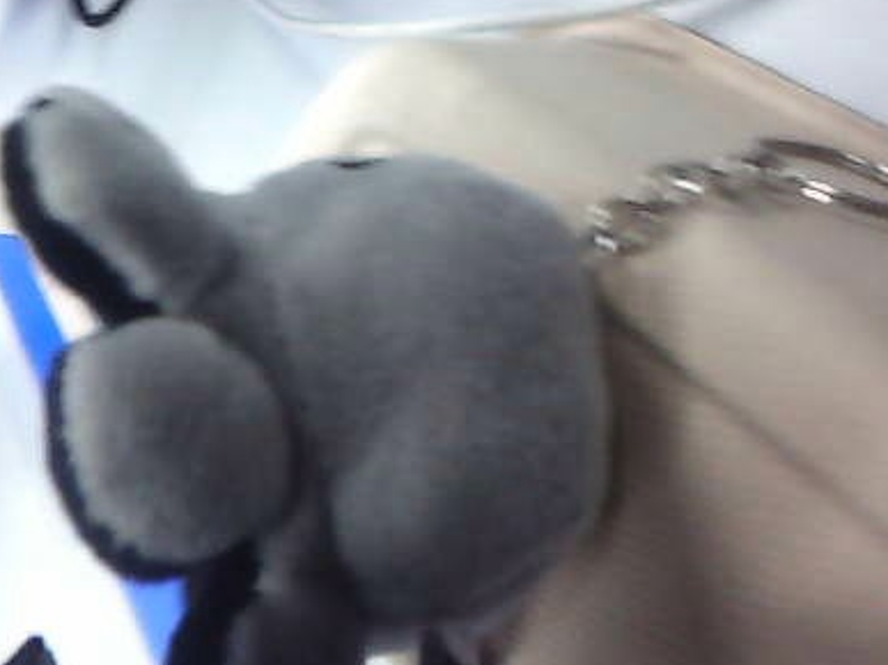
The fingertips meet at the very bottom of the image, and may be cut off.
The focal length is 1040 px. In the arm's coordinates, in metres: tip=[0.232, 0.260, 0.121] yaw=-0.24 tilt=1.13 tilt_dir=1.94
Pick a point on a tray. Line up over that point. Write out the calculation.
Tray: pixel (824, 450)
Where the gripper would land: (570, 628)
Error right in the image ≈ 0.033 m
Error up in the image ≈ 0.019 m
Image right, in the arm's axes = (cos(yaw), sin(yaw)) = (cos(-0.24), sin(-0.24)) = (0.971, -0.238)
Image up, in the arm's axes = (-sin(yaw), cos(yaw)) = (0.238, 0.971)
Move = error right * image right + error up * image up = 0.033 * (0.971, -0.238) + 0.019 * (0.238, 0.971) = (0.037, 0.011) m
New position = tip + move = (0.232, 0.260) + (0.037, 0.011) = (0.269, 0.271) m
Length of the move = sqrt(0.037^2 + 0.011^2) = 0.039 m
Lined up to begin with (within 0.02 m)? 0.039 >= 0.02, so no
